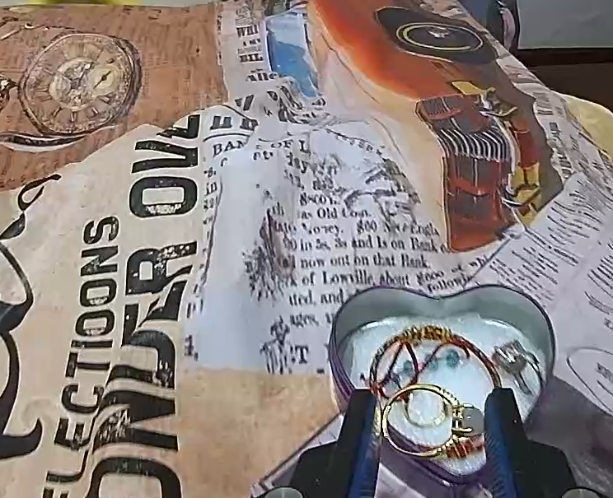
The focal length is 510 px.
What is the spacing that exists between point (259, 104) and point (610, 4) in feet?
6.16

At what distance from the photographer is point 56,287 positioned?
0.26 meters

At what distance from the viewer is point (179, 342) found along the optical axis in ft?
0.73

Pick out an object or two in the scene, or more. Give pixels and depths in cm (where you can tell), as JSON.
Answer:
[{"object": "gold bangle", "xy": [422, 414]}, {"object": "heart-shaped tin", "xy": [521, 303], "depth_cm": 21.8}, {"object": "red cord bracelet", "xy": [426, 343]}, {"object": "blanket", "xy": [105, 285], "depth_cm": 25.8}]

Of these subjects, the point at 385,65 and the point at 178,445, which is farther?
the point at 385,65

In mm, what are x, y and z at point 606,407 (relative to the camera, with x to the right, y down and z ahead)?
(140, 77, 202)

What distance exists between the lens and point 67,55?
449mm

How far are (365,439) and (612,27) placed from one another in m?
2.20

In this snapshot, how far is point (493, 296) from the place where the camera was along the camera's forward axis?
0.23 meters

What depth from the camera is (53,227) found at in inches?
10.68

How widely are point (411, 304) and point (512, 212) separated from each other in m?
0.13

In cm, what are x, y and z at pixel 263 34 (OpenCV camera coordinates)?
(-6.7, -27.4, 61.3)

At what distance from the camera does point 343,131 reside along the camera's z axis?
33.0 centimetres

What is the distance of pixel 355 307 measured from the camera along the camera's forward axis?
0.23 metres

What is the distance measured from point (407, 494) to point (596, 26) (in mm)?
2069

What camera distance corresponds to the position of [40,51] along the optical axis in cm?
44.1

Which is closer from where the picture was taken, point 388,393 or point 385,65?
point 388,393

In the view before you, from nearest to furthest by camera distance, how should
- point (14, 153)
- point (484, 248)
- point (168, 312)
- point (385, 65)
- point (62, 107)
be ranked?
point (168, 312) → point (484, 248) → point (14, 153) → point (62, 107) → point (385, 65)
